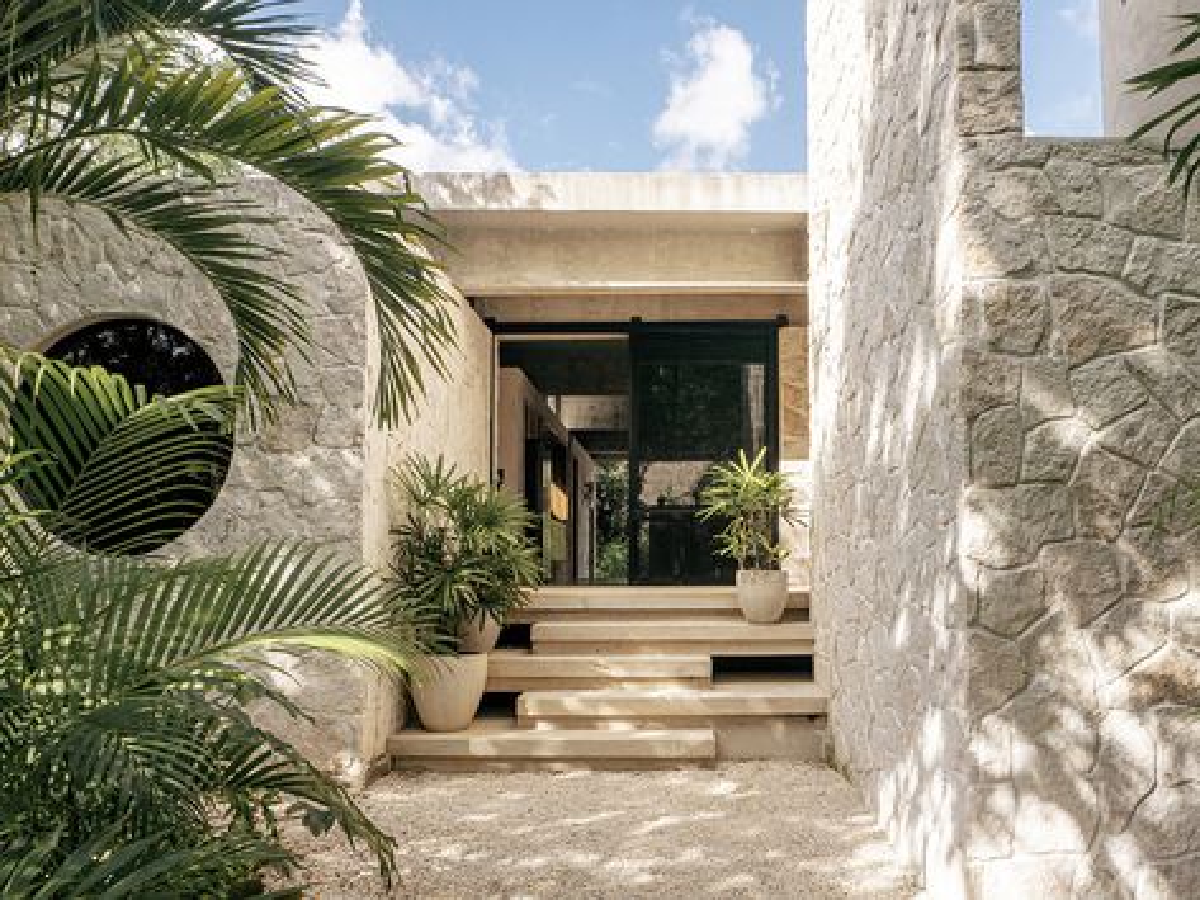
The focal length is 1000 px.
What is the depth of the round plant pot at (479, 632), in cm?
544.1
